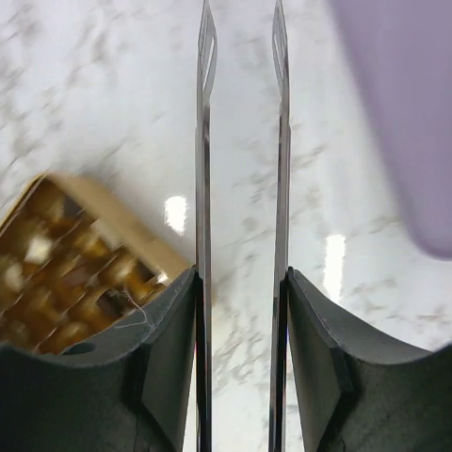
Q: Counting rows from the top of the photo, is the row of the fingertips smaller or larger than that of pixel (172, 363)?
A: Smaller
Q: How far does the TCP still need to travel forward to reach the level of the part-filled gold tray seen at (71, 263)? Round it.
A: 11 centimeters
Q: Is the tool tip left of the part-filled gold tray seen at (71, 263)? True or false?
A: False
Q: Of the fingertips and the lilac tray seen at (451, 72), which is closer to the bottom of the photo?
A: The fingertips
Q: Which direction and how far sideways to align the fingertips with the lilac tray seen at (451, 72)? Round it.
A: Right: 17 centimeters
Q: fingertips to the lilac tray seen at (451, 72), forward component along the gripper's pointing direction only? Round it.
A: 21 centimeters
